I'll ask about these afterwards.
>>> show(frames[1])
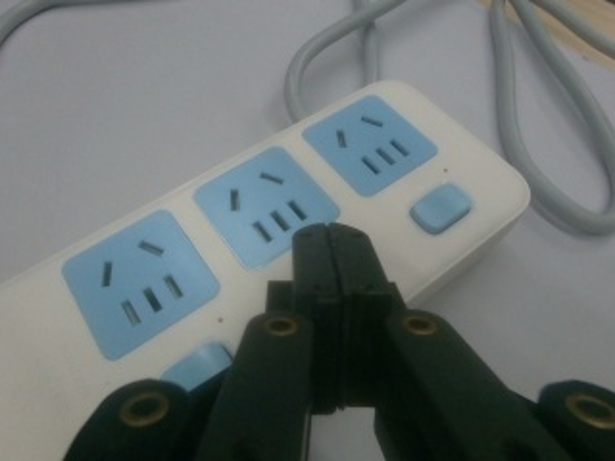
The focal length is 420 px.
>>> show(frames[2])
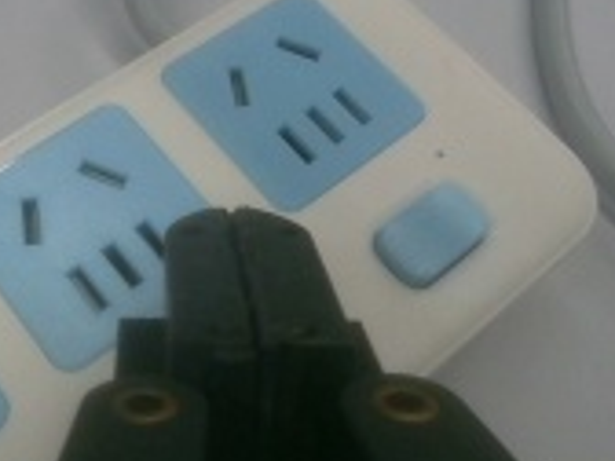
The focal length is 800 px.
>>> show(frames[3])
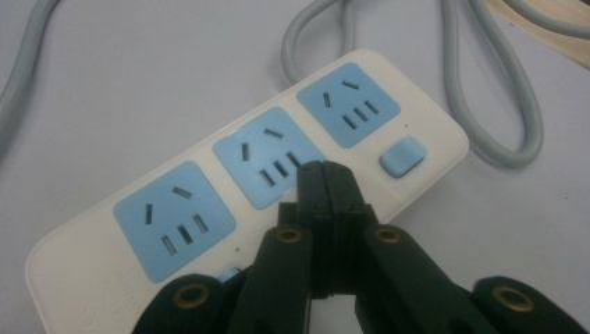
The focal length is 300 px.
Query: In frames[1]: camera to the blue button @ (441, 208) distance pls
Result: Maybe 127 millimetres.
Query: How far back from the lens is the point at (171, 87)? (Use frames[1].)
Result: Around 191 millimetres.
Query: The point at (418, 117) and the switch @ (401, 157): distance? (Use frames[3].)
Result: It's about 23 millimetres.
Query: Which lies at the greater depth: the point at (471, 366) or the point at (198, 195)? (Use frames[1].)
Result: The point at (198, 195) is the farther one.
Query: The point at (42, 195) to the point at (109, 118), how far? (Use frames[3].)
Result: Close to 47 millimetres.
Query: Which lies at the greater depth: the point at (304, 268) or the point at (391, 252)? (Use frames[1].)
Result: Probably the point at (391, 252).
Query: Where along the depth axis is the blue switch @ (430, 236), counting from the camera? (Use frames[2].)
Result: Its depth is about 130 millimetres.
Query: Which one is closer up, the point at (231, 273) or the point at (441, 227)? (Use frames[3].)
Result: the point at (231, 273)
